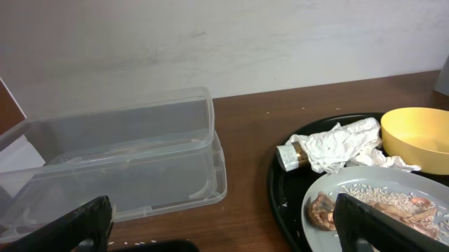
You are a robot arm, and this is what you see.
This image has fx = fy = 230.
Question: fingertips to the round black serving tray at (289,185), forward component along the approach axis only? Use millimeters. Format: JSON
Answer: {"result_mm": 183}

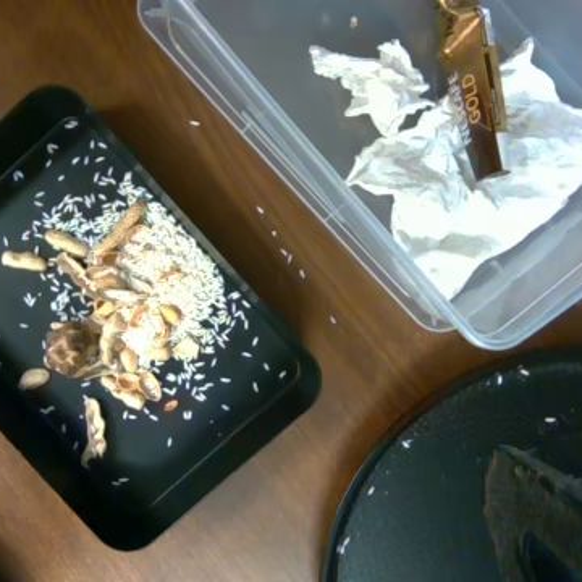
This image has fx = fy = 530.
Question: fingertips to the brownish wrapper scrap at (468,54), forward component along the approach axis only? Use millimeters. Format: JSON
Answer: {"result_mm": 295}

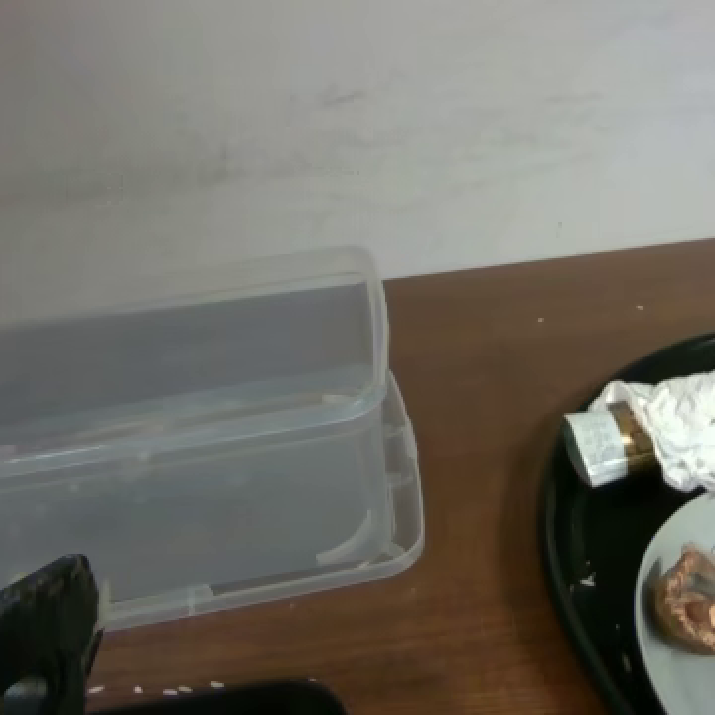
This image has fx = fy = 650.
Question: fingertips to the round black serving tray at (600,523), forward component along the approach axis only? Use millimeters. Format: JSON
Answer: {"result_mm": 184}

